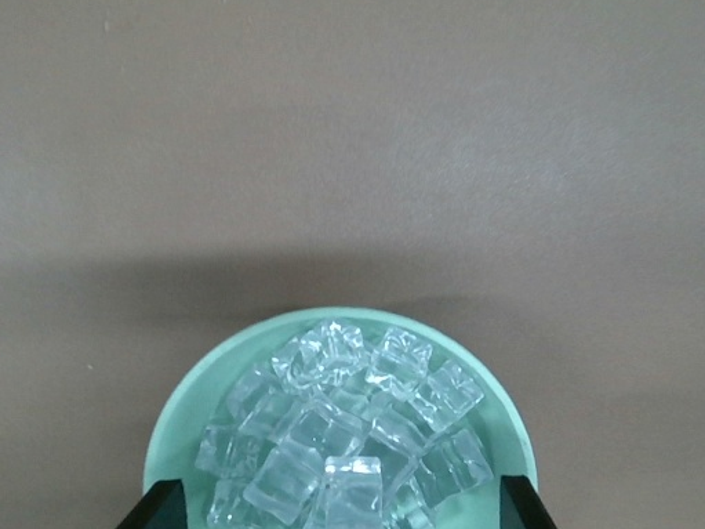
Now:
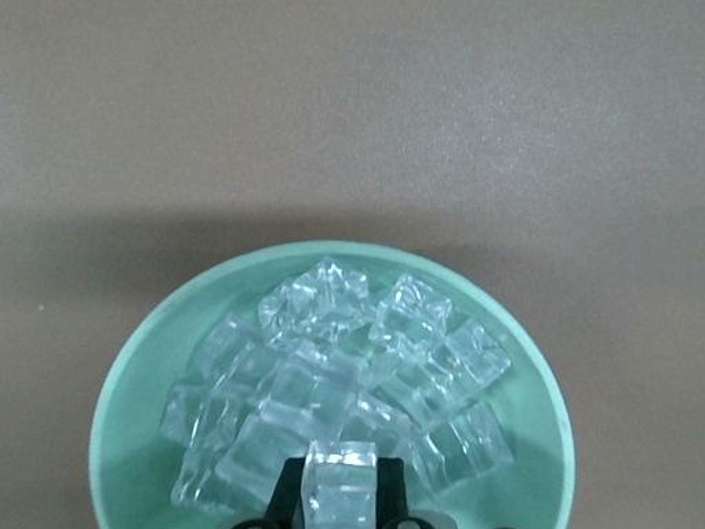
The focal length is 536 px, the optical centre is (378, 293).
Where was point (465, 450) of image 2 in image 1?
[451, 471]
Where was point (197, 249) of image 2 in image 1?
[219, 310]
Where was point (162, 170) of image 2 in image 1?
[187, 246]
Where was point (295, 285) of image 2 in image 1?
[303, 340]
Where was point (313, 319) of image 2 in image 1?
[320, 368]
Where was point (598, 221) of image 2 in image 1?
[552, 270]
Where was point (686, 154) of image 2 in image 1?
[621, 211]
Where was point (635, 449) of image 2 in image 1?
[600, 462]
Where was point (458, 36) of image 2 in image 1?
[427, 127]
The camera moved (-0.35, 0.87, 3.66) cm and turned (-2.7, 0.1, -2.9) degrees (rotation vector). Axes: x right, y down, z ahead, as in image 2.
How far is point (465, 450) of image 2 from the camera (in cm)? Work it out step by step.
Same point in image 1: (451, 471)
Lens distortion: small
With the camera's turn undone = (451, 471) rotated by (2.7, -0.1, 2.9) degrees = (441, 447)
Disparity in x = 441 - 465 = -24 px
Pixels from centre = 441 - 378 = 63 px
Depth = (focal length · move right - pixels from centre · move ahead) / disparity = (536 · (-0.35) - 63 · 3.66) / (-24) = (-187.6 - 230.58) / (-24) = -418.18 / (-24) = 17.4 cm
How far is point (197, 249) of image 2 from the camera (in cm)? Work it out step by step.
Same point in image 1: (219, 310)
Lens distortion: small
With the camera's turn undone = (219, 310) rotated by (2.7, -0.1, 2.9) degrees = (218, 277)
Disparity in y = 277 - 249 = 28 px
Pixels from centre = 277 - 293 = -16 px
Depth = (focal length · move down - pixels from centre · move ahead) / disparity = (536 · 0.87 - (-16) · 3.66) / 28 = (466.32 - (-58.56)) / 28 = 524.88 / 28 = 18.7 cm
